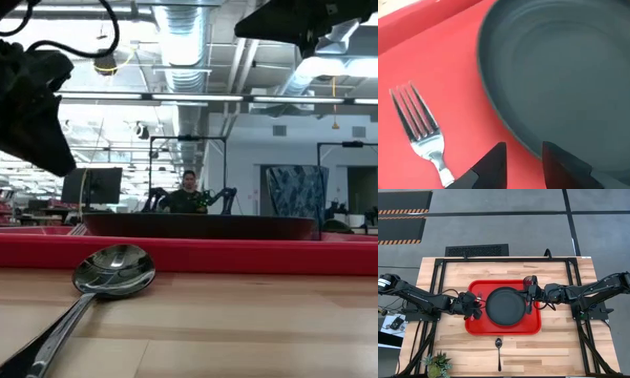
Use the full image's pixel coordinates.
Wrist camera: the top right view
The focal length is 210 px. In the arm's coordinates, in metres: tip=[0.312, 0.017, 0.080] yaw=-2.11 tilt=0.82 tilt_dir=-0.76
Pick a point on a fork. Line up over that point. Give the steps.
Fork: pixel (418, 122)
Spot straight below the gripper: (495, 177)
Offset right in the picture ≈ -0.072 m
Offset up in the picture ≈ 0.046 m
Picture right, in the arm's axes = (cos(yaw), sin(yaw)) = (cos(-2.11), sin(-2.11)) = (-0.513, -0.858)
Picture up, in the arm's axes = (-sin(yaw), cos(yaw)) = (0.858, -0.513)
Move = offset right × picture right + offset up × picture up = -0.072 × (-0.513, -0.858) + 0.046 × (0.858, -0.513) = (0.076, 0.038) m
New position = tip + move = (0.312, 0.017) + (0.076, 0.038) = (0.388, 0.055) m
Length of the move = √(0.076² + 0.038²) = 0.085 m
Lined up already (within 0.02 m)? 0.085 ≥ 0.02, so no
